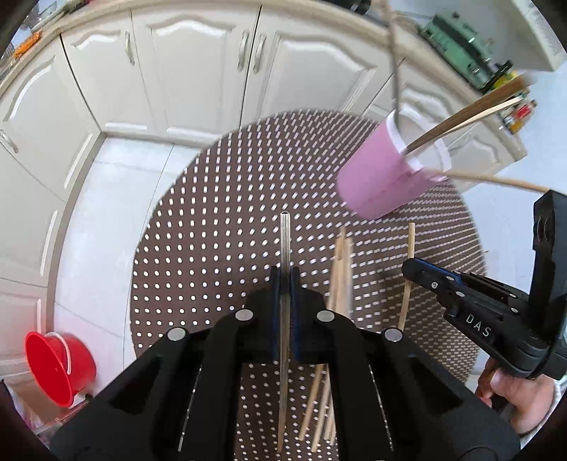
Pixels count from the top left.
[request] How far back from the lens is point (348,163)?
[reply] 233 mm
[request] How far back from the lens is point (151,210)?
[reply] 834 mm
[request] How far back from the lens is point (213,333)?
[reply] 68 mm
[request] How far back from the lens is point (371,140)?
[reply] 184 mm
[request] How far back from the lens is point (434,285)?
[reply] 134 mm
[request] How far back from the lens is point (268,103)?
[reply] 671 mm
